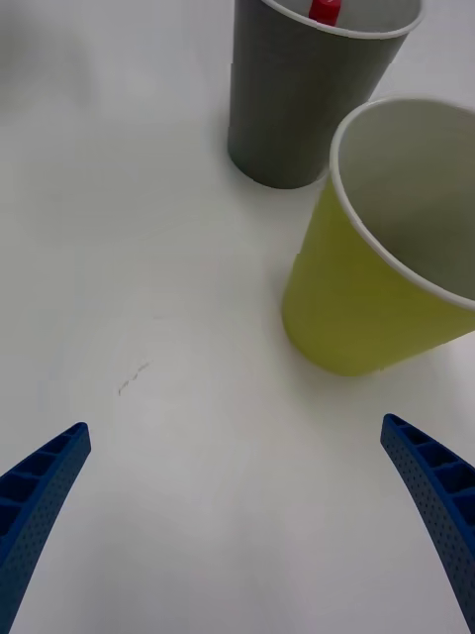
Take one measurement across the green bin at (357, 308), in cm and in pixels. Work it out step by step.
Real size ≈ 25.1 cm
Edges: (378, 101), (378, 369)
Size in the image = 369 - 101 = 268 px
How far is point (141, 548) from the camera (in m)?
0.343
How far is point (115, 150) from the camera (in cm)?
53.6
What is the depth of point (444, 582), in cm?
37.9
